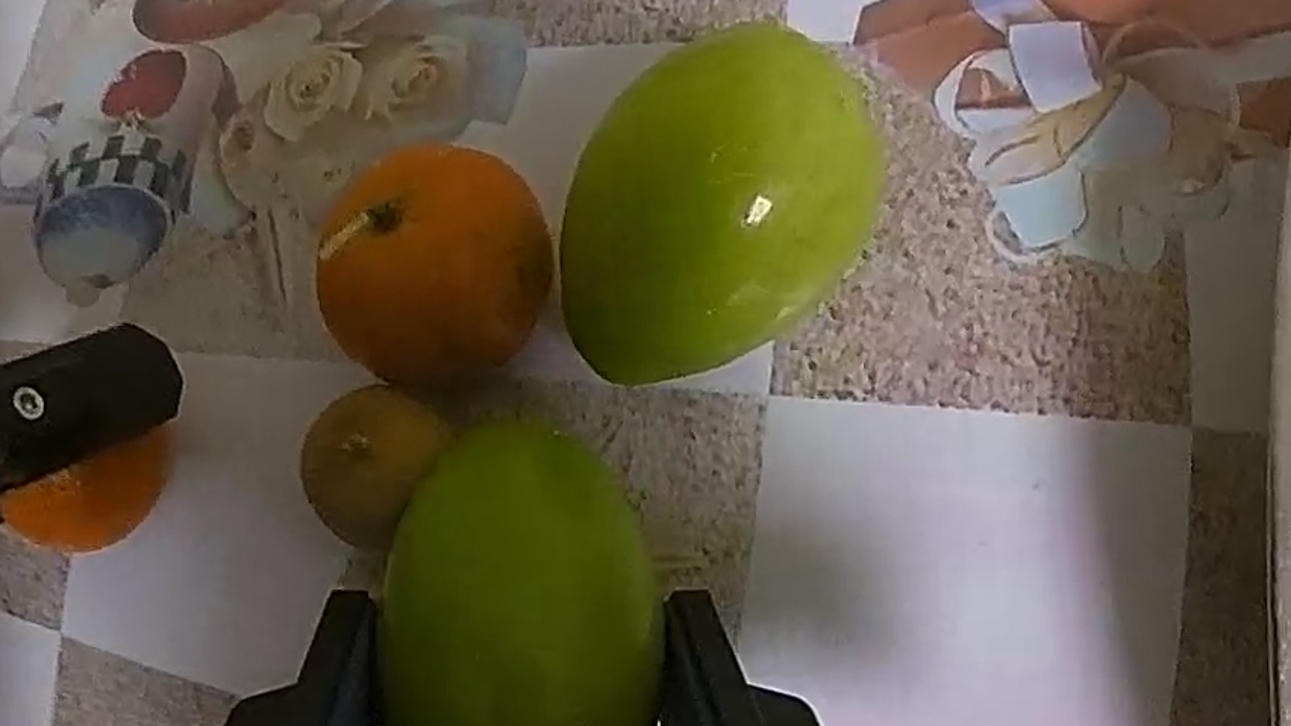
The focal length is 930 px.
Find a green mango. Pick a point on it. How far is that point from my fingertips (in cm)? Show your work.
Where the fingertips would meet: pixel (517, 635), depth ≈ 12.9 cm
Green mango: pixel (517, 607), depth ≈ 10.8 cm
Forward = object depth − fingertip depth = 10.8 − 12.9 = -2.1 cm
Right of the fingertips ≈ 0.0 cm
Down from the fingertips ≈ -0.9 cm
Straight-line distance = √(forward² + right² + down²) = √((-2.1)² + 0.0² + (-0.9)²) = 2.3 cm
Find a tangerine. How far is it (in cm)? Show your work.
Pixel: (434, 278)
Edges: (434, 144), (434, 382)
Span in pixels = 382 − 144 = 238 px
Actual span ≈ 3.6 cm
Distance = focal length × actual span / span in pixels = 930 × 3.6 / 238 = 14.1 cm
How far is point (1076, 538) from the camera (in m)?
0.114
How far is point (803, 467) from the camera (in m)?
0.132
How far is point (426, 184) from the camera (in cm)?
13.4
